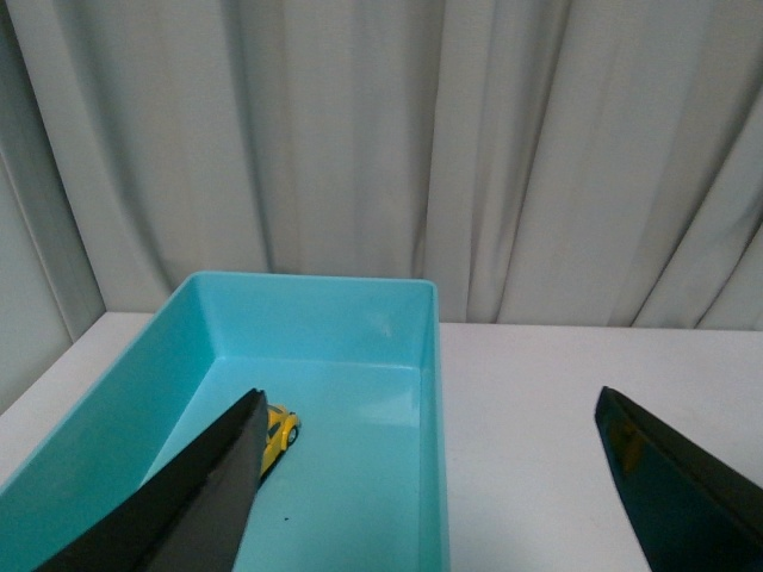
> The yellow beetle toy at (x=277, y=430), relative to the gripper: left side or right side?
Left.
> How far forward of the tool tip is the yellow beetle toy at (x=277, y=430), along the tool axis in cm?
About 19.9 cm.
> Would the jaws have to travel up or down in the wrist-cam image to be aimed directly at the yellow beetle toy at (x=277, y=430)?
Down.
